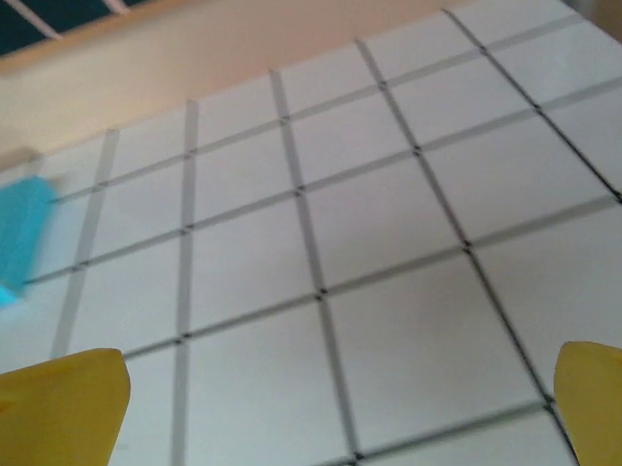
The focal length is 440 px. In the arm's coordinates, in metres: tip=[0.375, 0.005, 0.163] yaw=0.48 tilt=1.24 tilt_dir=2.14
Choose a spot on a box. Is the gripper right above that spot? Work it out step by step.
Box: pixel (3, 233)
Where the gripper would land: below the picture
Offset right in the picture ≈ -0.332 m
Offset up in the picture ≈ 0.212 m
Picture right, in the arm's axes = (cos(yaw), sin(yaw)) = (cos(0.48), sin(0.48)) = (0.887, 0.462)
Picture up, in the arm's axes = (-sin(yaw), cos(yaw)) = (-0.462, 0.887)
Move = offset right × picture right + offset up × picture up = -0.332 × (0.887, 0.462) + 0.212 × (-0.462, 0.887) = (-0.392, 0.035) m
Target = tip + move = (0.375, 0.005) + (-0.392, 0.035) = (-0.017, 0.040) m
Distance to move = √((-0.392)² + 0.035²) = 0.394 m
Lined up (within 0.02 m)? 0.394 ≥ 0.02, so no
